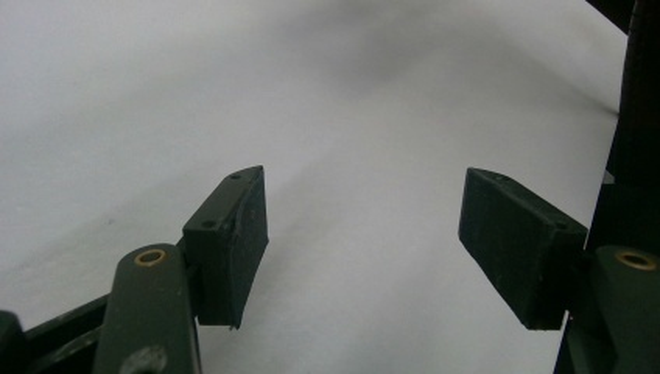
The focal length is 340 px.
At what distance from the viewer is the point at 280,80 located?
189 millimetres

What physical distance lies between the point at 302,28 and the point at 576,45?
12.74 inches

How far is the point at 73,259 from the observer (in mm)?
116

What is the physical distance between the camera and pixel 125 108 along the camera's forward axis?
148 millimetres

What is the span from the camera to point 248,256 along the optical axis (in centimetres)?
8.6

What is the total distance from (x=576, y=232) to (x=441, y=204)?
123 mm

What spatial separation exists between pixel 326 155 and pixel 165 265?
11.9cm

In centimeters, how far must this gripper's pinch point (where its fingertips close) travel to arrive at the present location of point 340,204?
5.5

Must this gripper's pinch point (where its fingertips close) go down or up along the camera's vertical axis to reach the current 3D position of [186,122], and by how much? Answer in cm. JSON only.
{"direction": "up", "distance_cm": 3.2}

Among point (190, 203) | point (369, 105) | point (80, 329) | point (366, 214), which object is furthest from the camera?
point (369, 105)

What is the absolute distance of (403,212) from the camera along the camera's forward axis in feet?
0.583

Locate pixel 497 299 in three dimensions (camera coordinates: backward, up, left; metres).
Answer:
(-0.174, -0.058, -0.086)

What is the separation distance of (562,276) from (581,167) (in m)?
0.245

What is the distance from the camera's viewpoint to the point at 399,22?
0.857ft

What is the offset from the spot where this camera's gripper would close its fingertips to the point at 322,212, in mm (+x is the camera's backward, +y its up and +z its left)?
(-48, -10, 13)

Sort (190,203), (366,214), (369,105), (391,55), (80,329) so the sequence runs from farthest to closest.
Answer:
(391,55) > (369,105) > (366,214) > (190,203) > (80,329)

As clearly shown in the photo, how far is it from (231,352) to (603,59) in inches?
18.34

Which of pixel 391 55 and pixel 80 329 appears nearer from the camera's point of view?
pixel 80 329

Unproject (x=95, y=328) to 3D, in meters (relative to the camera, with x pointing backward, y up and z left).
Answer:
(-0.061, -0.026, 0.043)

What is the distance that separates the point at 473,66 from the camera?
0.272 metres

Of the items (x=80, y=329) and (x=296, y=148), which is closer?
(x=80, y=329)

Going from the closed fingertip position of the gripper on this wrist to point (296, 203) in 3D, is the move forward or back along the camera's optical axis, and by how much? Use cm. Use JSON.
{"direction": "forward", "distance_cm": 4.6}

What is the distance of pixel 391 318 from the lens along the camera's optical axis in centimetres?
14.8

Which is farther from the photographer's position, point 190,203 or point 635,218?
point 635,218

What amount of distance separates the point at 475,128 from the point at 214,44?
17.6cm

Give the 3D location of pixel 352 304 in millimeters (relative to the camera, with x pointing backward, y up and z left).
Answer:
(-144, -50, -10)

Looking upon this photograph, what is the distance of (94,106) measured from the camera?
14.3 centimetres
